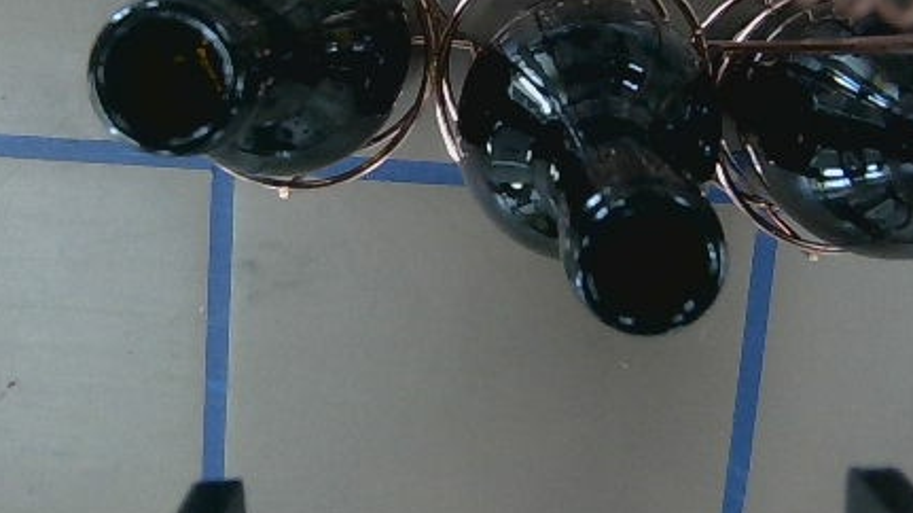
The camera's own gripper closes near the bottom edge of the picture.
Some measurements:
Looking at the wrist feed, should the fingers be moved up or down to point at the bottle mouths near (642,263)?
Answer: up
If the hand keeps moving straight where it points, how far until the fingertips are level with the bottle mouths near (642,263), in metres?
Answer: 0.014
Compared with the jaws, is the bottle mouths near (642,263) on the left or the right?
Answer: right
